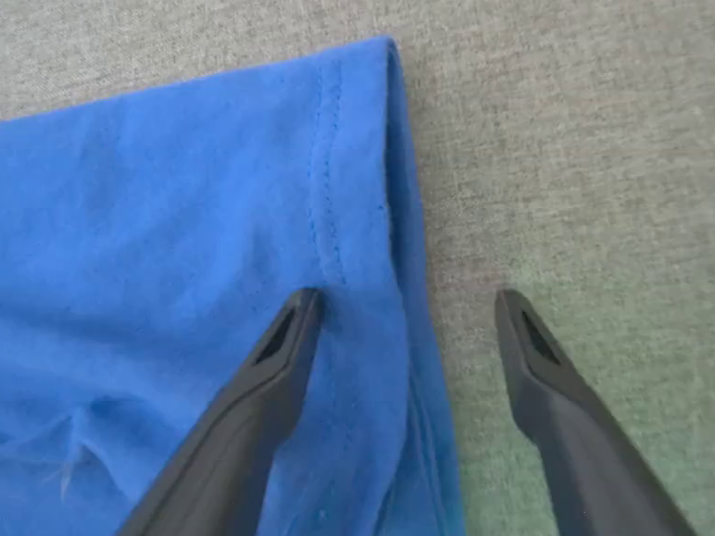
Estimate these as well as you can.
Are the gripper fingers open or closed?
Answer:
The gripper fingers are open.
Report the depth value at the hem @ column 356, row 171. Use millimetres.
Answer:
roughly 100 mm
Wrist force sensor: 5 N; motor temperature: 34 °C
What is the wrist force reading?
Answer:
5 N
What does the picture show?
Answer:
Two dark gripper fingers are over a folded blue cloth with stitched edges, lying on a greyish-beige woven surface.
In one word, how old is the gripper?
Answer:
Unknown
